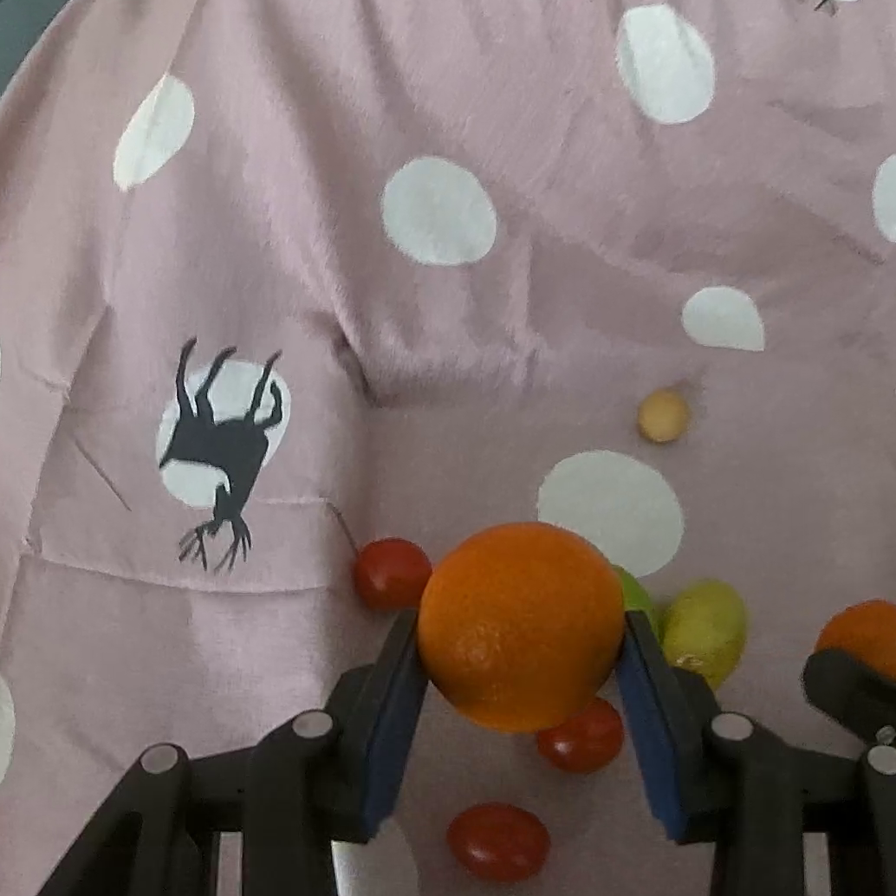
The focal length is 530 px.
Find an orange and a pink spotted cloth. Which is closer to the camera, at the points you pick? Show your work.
Orange: pixel (519, 626), depth ~ 9.6 cm
Pink spotted cloth: pixel (500, 185), depth ~ 27.2 cm
Compare the depths: 9.6 < 27.2
Closer to the camera: orange
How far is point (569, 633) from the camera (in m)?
0.10
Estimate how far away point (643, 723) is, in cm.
8.8
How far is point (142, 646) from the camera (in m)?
0.16
